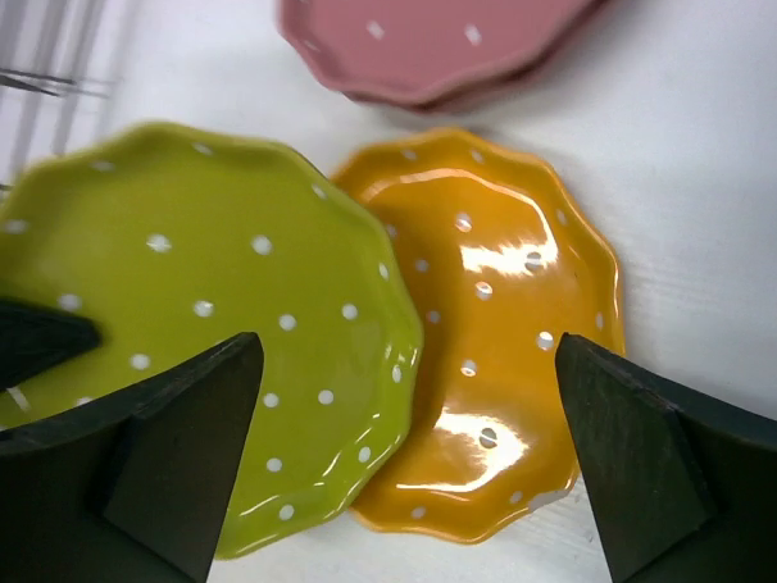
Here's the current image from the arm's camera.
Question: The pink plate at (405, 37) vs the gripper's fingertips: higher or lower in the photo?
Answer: In the photo, the pink plate at (405, 37) appears higher than the gripper's fingertips.

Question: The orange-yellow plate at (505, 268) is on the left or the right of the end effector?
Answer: Right for the orange-yellow plate at (505, 268).

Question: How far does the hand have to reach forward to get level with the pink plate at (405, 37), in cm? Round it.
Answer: That'd be 17 centimetres.

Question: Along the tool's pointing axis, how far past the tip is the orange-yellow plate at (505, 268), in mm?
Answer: Roughly 80 millimetres.

